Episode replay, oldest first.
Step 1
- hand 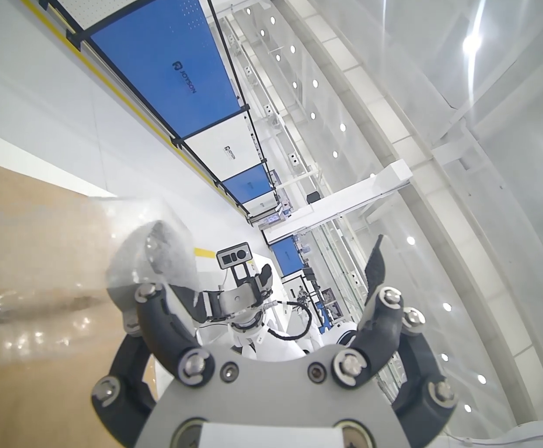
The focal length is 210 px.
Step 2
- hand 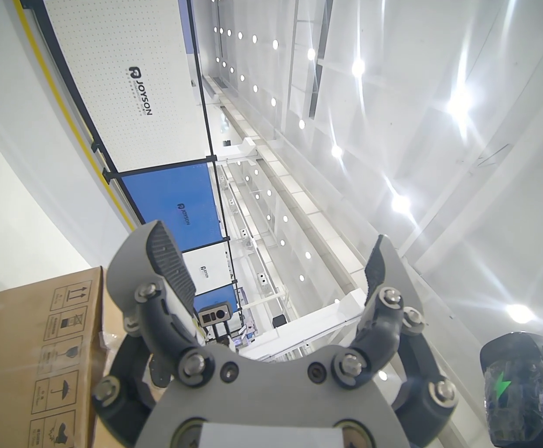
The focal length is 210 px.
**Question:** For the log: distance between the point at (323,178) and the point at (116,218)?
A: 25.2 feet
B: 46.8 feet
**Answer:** A

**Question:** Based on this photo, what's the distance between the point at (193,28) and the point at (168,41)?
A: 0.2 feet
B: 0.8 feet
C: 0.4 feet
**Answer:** B

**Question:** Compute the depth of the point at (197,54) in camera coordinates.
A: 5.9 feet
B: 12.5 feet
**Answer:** A

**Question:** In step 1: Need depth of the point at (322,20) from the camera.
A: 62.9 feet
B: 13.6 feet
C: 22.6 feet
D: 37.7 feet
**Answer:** C

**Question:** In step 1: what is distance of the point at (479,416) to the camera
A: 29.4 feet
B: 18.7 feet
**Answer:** B

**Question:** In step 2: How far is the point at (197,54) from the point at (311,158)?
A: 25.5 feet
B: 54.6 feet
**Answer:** A

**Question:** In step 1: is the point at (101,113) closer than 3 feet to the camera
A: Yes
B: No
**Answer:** B

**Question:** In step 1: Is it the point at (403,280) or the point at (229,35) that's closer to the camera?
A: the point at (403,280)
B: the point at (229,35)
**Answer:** A

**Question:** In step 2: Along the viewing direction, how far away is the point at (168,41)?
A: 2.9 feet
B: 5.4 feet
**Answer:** B

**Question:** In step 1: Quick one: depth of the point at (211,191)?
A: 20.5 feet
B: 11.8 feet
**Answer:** B

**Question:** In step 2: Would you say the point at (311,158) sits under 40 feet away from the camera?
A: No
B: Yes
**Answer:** B

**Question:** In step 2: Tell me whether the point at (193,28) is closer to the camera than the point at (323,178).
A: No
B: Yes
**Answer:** B

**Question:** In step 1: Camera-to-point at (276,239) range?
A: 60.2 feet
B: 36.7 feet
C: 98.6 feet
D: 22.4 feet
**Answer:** D

